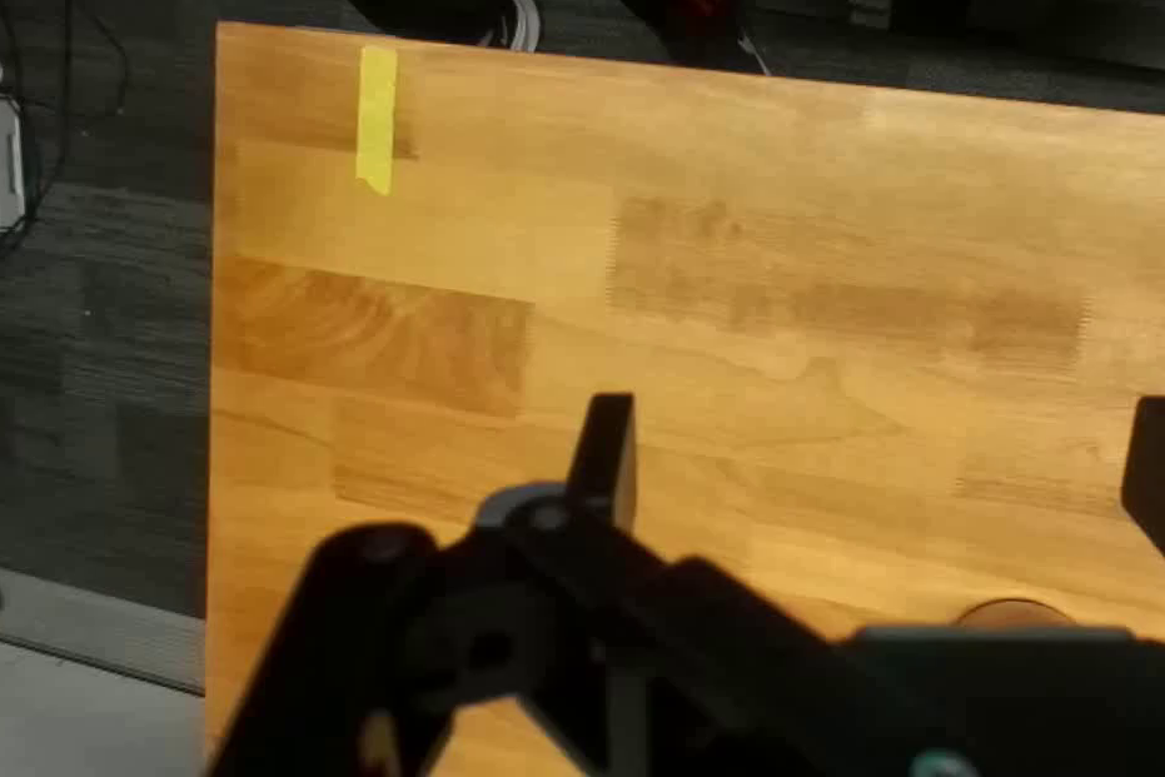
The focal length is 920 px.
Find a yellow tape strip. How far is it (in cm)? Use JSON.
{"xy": [374, 118], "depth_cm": 57.1}
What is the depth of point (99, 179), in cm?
158.3
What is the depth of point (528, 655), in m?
0.115
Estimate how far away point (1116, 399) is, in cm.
49.4
